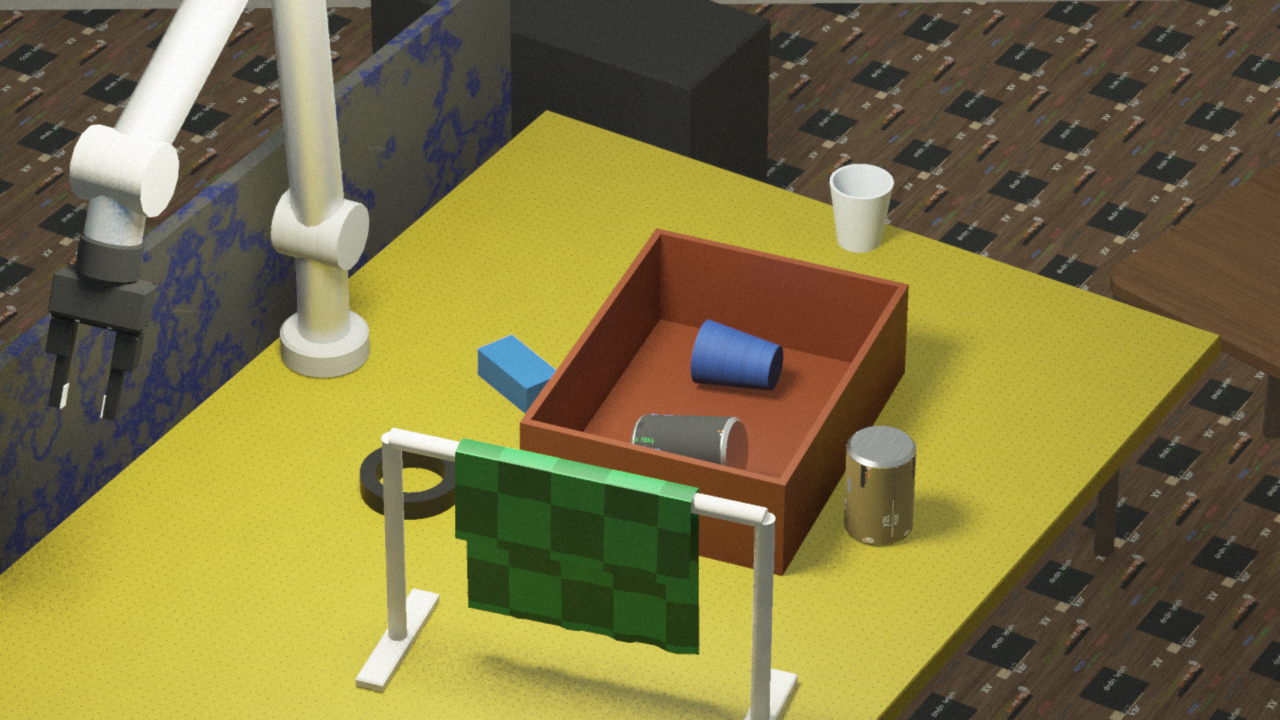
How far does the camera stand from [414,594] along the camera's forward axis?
197.01 inches

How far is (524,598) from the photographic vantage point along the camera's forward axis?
4882mm

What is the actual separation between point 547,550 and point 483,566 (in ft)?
0.350

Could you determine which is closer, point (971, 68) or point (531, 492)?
point (531, 492)

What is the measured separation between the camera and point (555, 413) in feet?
16.898

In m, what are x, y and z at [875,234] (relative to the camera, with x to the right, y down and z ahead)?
(0.273, -0.146, 5.540)

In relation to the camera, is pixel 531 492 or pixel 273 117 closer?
pixel 531 492

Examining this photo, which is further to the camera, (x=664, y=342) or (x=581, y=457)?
(x=664, y=342)

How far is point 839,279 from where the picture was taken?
5.307 m

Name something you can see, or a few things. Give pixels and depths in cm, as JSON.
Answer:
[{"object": "cup", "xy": [735, 359], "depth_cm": 527.6}]

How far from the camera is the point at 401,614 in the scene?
16.147 ft

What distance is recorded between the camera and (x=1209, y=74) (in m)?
7.601

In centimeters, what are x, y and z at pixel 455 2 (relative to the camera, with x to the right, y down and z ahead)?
(-21.8, -42.3, 564.9)

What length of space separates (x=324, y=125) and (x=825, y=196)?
7.335 feet

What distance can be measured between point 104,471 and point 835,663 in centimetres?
88.7

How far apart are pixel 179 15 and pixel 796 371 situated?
0.885m

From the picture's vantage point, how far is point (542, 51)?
683.0cm

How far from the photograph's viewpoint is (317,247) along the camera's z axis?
17.208 feet
